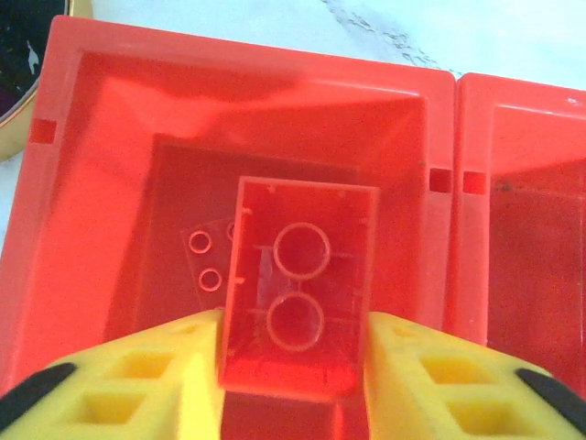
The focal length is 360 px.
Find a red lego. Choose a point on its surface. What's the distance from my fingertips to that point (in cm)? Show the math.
Where the fingertips would meet: at (295, 330), depth ~ 9.5 cm
Red lego: at (298, 285), depth ~ 8.1 cm
Forward = object depth - fingertip depth = 8.1 - 9.5 = -1.4 cm
Right of the fingertips ~ 0.0 cm
Down from the fingertips ~ -1.5 cm
Straight-line distance = sqrt(forward**2 + right**2 + down**2) = sqrt((-1.4)**2 + 0.0**2 + (-1.5)**2) = 2.1 cm
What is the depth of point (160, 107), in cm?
13.2
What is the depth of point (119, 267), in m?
0.142
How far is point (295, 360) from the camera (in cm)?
8.0
